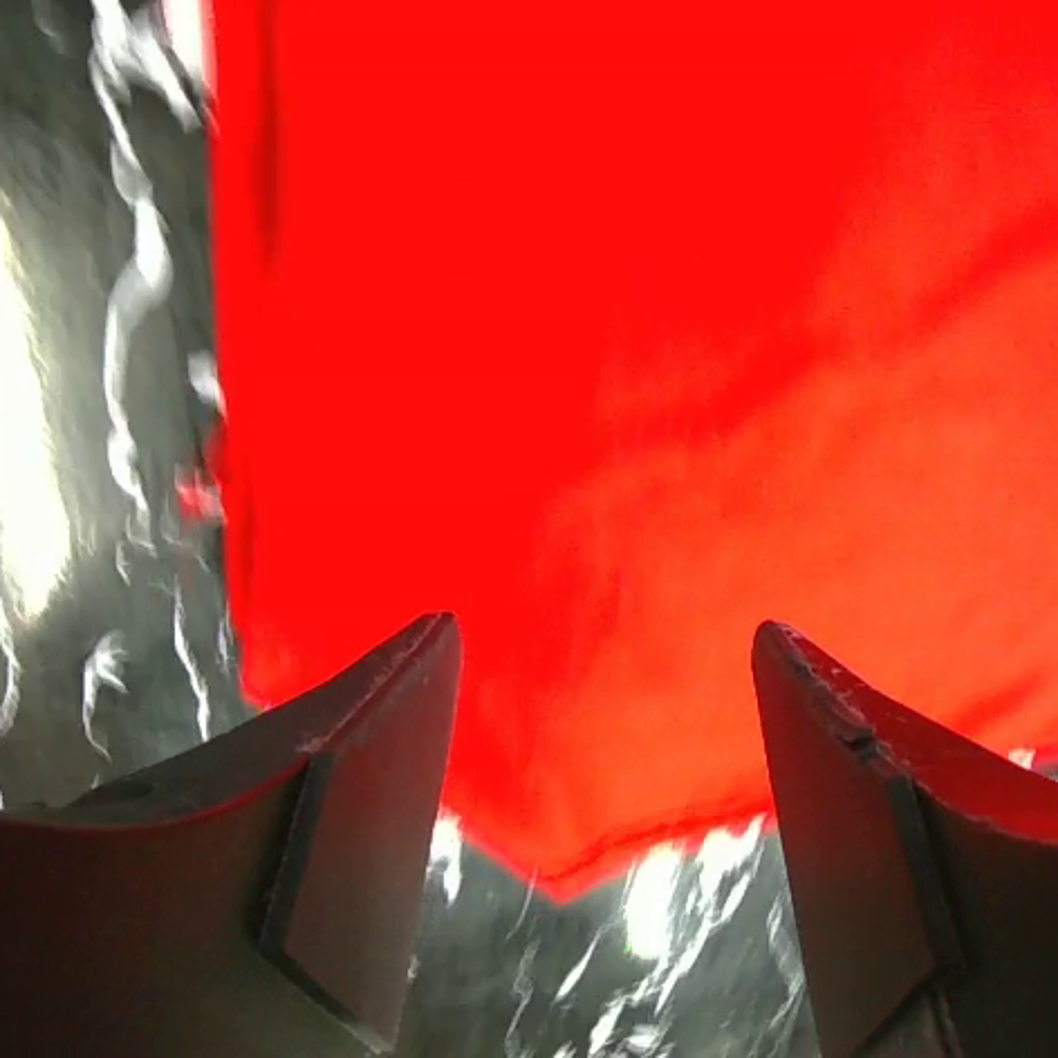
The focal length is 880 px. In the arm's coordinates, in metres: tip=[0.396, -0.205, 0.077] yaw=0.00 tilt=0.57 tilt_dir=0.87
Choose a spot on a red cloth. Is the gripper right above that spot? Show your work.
Red cloth: at (666, 317)
Spot straight below the gripper: (506, 505)
Gap right in the picture ≈ 0.038 m
Gap up in the picture ≈ 0.040 m
Picture right, in the arm's axes = (cos(yaw), sin(yaw)) = (cos(0.00), sin(0.00)) = (1.000, 0.000)
Picture up, in the arm's axes = (-sin(yaw), cos(yaw)) = (0.000, 1.000)
Move = gap right * picture right + gap up * picture up = 0.038 * (1.000, 0.000) + 0.040 * (0.000, 1.000) = (0.038, 0.040) m
Goal = tip + move = (0.396, -0.205) + (0.038, 0.040) = (0.434, -0.165) m
Length of the move = sqrt(0.038^2 + 0.040^2) = 0.055 m
Lined up (within 0.02 m)? 0.055 >= 0.02, so no
